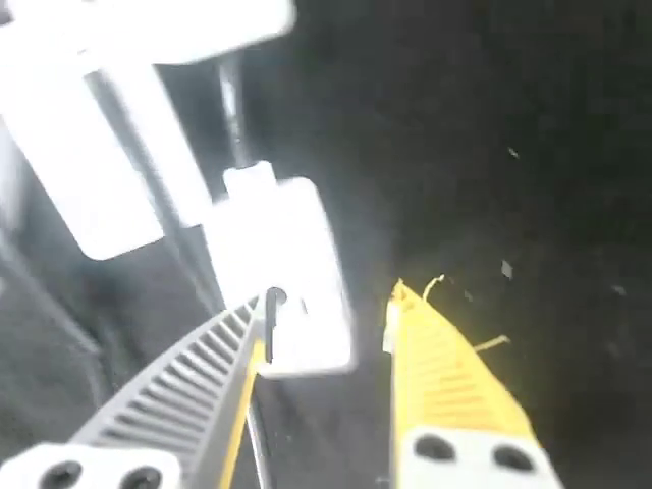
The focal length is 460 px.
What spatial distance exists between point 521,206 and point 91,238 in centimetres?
11.5

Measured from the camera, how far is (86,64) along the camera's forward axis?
10.6 centimetres

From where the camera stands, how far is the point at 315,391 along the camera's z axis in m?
0.15

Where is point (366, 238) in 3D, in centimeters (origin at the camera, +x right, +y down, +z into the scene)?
(1.4, 0.0, 12.7)

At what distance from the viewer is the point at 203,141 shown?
115 millimetres

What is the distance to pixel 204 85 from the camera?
110 mm

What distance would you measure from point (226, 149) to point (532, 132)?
7.6 cm

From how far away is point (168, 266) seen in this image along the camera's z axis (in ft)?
0.42

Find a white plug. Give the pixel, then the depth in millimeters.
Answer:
(280,234), 124 millimeters

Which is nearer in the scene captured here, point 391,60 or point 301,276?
point 391,60

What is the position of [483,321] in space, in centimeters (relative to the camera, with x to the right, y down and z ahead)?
(5.0, 2.5, 13.8)

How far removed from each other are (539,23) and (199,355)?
0.349 feet

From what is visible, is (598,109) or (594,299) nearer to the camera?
(598,109)

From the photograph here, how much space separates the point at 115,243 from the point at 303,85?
65mm

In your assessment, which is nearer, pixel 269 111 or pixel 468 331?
pixel 269 111

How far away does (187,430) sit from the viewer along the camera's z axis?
81 millimetres

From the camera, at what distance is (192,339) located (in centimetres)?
10.4

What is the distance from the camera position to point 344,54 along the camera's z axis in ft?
0.35
